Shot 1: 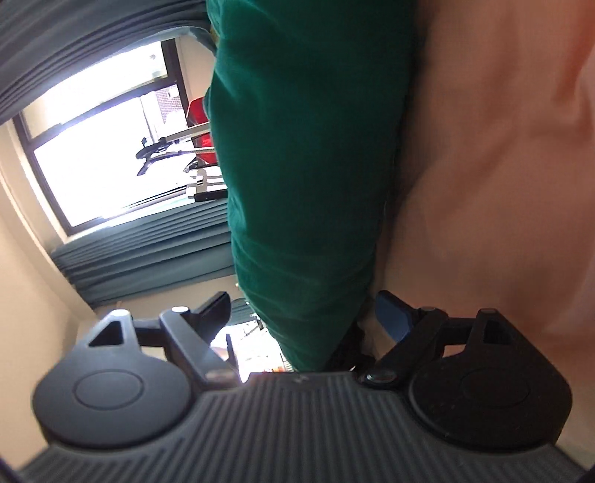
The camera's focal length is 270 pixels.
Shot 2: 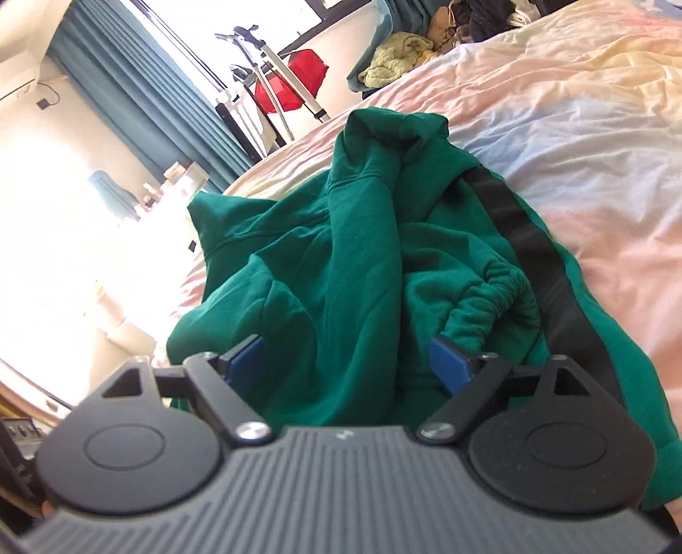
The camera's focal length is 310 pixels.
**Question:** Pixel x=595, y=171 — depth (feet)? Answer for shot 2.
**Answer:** 0.8ft.

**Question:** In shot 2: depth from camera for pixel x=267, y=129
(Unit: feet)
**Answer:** 4.1ft.

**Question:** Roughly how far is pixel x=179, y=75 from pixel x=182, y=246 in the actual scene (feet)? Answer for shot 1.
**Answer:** 4.2ft.

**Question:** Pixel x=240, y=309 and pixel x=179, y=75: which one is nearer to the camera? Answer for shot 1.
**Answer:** Pixel x=179, y=75.

